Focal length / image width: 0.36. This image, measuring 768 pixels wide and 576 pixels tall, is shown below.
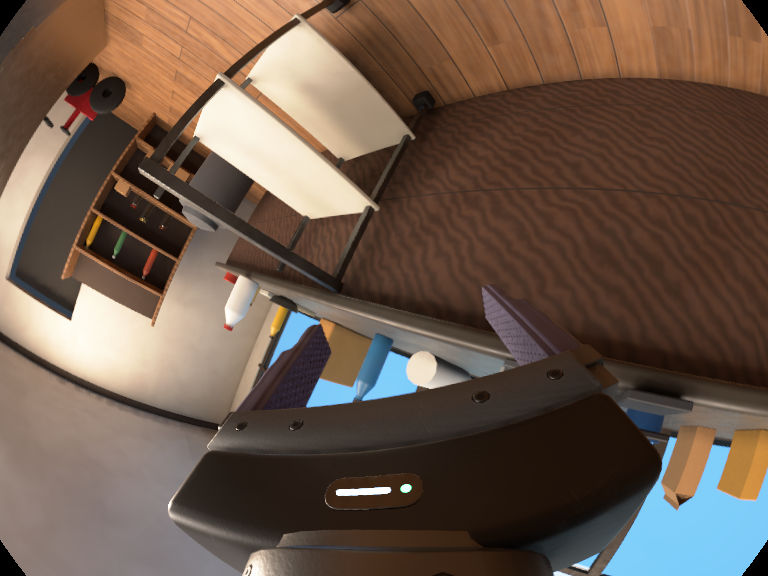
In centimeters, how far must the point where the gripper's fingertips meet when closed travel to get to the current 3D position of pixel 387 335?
67.9

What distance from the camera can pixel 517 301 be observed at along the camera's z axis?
0.133 metres

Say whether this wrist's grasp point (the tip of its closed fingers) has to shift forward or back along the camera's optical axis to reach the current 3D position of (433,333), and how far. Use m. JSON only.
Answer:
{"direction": "forward", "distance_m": 0.293}

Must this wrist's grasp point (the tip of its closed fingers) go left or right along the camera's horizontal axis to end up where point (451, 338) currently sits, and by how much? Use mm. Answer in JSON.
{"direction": "right", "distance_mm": 100}

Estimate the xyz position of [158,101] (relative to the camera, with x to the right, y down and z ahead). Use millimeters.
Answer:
(-1880, -1555, 1377)

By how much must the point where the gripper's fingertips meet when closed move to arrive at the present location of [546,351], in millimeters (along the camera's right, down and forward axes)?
(46, 0, -97)

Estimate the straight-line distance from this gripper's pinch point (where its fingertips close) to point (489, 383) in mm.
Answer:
119

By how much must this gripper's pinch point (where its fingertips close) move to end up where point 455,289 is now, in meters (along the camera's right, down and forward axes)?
(0.137, -0.020, 0.385)

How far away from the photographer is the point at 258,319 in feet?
10.856

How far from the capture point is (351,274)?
2.677ft

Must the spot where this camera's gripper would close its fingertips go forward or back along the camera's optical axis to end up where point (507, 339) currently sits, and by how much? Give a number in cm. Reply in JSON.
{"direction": "back", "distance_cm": 5.0}

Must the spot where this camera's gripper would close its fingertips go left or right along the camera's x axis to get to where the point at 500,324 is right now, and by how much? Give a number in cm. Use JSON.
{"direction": "right", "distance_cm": 5.1}

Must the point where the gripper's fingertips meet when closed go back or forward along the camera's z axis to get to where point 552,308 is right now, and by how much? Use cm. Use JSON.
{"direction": "forward", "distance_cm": 23.7}

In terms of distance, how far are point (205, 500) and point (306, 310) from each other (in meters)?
1.530

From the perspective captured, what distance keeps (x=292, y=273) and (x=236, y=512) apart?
108.8 cm

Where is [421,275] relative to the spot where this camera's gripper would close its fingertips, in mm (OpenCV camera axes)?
(75, -52, 461)

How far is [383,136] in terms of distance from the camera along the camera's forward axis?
931 mm

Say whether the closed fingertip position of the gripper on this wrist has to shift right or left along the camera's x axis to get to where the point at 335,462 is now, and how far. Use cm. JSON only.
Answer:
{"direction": "left", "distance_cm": 2.4}

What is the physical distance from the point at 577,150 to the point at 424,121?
0.663m

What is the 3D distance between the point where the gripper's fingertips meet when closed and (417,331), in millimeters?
328
